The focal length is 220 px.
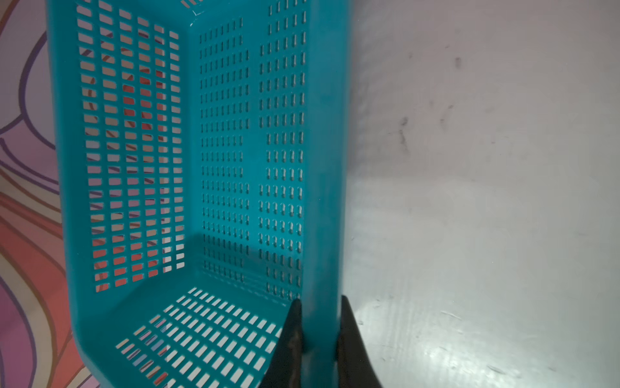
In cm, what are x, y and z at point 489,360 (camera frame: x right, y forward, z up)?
(11.1, 13.5, -9.9)

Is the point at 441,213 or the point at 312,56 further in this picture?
the point at 441,213

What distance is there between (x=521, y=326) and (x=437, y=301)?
0.140 feet

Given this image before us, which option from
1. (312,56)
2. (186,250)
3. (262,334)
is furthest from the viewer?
(186,250)

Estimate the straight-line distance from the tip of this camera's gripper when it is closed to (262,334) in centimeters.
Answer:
10.0

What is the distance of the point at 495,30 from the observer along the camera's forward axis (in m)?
0.124

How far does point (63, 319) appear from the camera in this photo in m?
0.273

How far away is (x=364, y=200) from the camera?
16.7 cm

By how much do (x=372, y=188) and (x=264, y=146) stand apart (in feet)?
0.325

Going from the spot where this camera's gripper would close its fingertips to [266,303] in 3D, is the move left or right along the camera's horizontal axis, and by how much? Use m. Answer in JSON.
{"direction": "left", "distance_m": 0.039}

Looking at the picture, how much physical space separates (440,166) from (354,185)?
5.9 cm

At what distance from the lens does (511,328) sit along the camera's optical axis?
12.9cm

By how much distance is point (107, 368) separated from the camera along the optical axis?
15.5 cm

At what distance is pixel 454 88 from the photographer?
0.443ft

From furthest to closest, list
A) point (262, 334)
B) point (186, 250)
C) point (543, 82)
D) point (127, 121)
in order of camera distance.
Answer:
point (186, 250) > point (127, 121) > point (262, 334) > point (543, 82)

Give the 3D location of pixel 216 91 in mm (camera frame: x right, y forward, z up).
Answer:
(-96, 220, 94)

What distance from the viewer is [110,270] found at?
18.9cm

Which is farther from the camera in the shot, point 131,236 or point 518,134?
point 131,236

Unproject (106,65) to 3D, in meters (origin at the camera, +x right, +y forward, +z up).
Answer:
(-0.169, 0.179, 0.097)

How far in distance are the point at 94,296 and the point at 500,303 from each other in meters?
0.300

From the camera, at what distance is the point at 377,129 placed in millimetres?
159

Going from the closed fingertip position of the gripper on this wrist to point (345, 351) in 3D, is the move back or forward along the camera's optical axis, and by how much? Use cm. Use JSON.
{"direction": "back", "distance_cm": 2.8}

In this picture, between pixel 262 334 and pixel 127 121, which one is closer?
pixel 262 334

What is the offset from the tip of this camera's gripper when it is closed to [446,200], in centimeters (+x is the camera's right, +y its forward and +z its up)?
(8.8, 4.7, 4.5)

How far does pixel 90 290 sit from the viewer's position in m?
0.179

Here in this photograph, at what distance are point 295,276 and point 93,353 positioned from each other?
162 mm

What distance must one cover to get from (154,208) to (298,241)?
0.499ft
